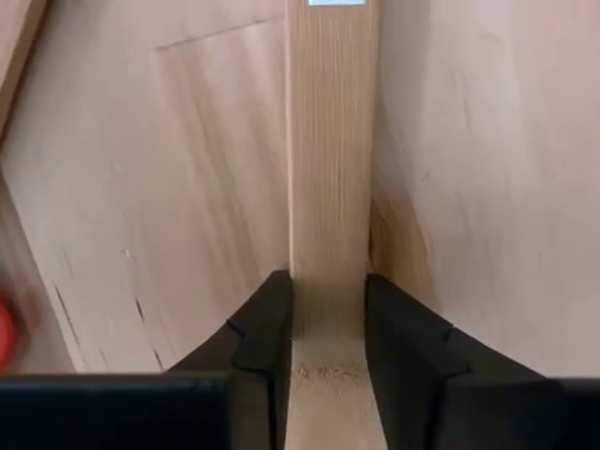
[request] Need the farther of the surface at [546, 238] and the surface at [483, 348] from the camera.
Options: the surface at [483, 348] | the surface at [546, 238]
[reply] the surface at [546, 238]
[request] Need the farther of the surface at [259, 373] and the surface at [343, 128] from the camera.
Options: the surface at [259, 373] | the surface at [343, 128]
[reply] the surface at [343, 128]
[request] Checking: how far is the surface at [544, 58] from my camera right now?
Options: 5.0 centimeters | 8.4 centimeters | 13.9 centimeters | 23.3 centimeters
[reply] 8.4 centimeters
